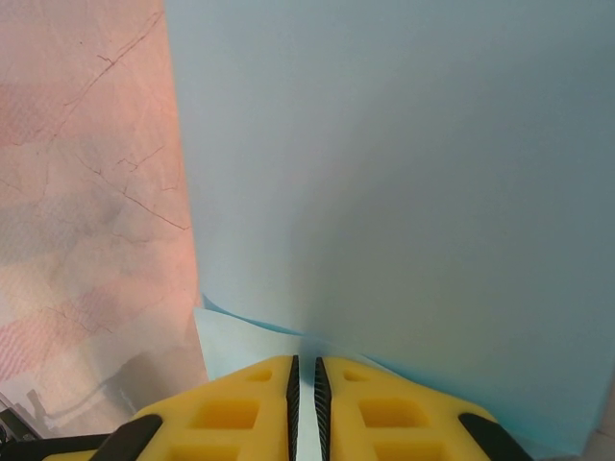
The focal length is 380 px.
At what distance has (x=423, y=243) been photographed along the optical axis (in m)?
0.068

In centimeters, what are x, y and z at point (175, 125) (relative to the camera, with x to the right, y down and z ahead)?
(-3.4, -2.8, 9.9)

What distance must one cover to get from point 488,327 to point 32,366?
1.072ft

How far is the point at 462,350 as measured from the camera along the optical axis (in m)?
0.070

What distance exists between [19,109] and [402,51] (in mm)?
163

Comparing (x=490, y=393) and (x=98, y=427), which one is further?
(x=98, y=427)

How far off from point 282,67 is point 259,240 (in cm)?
4.0

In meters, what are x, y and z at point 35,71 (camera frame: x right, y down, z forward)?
(-0.097, -0.058, 0.136)

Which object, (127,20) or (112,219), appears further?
(112,219)

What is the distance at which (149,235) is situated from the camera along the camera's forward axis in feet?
0.404

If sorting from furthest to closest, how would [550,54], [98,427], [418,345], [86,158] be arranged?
[98,427]
[86,158]
[418,345]
[550,54]

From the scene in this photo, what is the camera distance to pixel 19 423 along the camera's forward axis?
373 millimetres

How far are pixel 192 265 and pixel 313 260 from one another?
4.6 cm

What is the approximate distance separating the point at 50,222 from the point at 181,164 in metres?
0.108

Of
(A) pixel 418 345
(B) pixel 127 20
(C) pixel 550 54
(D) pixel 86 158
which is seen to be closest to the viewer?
(C) pixel 550 54

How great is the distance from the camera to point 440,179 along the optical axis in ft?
0.206

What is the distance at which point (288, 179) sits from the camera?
82 mm

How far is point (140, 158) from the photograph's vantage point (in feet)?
0.370

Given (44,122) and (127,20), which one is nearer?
(127,20)

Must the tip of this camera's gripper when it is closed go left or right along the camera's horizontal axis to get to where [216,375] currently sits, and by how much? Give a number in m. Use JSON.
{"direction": "left", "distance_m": 0.030}

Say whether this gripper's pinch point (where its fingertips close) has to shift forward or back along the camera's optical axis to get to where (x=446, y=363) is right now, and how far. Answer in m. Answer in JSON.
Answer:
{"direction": "back", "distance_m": 0.020}

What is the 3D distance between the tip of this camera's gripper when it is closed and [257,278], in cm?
2.7

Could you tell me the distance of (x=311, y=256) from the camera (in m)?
0.085

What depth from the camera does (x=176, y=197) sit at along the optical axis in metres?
0.108

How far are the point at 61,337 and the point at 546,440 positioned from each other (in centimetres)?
23.4

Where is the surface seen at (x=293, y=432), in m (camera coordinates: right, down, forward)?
(-0.002, 0.047, 0.087)

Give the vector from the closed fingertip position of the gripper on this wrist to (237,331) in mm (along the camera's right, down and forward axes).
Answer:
(-20, -6, 17)
